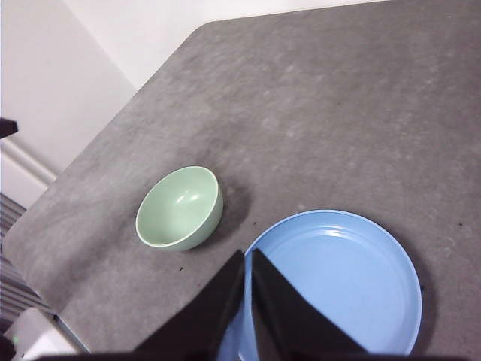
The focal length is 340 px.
Find the gripper displacement, left-right and up-down in the camera view, that aligns it with the plate at (342, 283). In cm, please.
right by 10.4, down by 16.7
The plate at (342, 283): how far in front of the fingers, along the direction the hand points (cm)?
20.0
